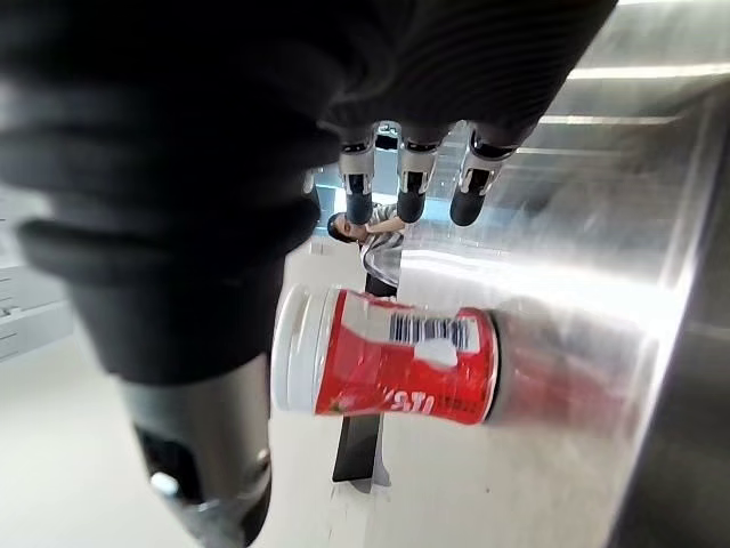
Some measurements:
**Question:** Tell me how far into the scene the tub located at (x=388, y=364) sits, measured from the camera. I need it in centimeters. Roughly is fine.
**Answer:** 13

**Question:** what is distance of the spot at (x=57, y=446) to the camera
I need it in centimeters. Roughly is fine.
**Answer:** 128

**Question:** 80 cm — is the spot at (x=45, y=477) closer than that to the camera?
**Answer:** Nope.

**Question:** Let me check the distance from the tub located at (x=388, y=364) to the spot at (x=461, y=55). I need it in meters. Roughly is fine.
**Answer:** 0.10

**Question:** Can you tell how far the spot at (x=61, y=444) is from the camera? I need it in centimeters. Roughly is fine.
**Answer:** 129

